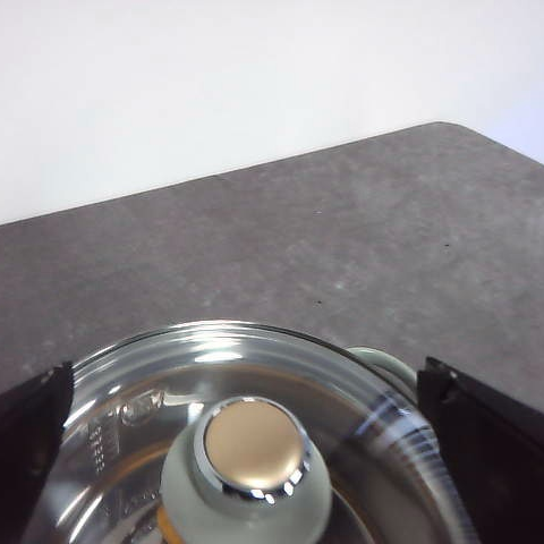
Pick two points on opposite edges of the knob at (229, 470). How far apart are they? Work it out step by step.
Real size ≈ 6.8 cm
Edge pixels: (163, 470), (325, 470)
Size in pixels = 325 − 163 = 162 px
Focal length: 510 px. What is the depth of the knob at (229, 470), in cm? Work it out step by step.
Distance = focal length × real size / size in pixels = 510 × 6.8 / 162 = 21.4 cm
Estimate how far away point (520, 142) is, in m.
1.280
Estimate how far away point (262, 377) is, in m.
0.322
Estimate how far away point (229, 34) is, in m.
0.641
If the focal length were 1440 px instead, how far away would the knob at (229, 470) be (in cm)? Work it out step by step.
Distance = focal length × real size / size in pixels = 1440 × 6.8 / 162 = 60.4 cm
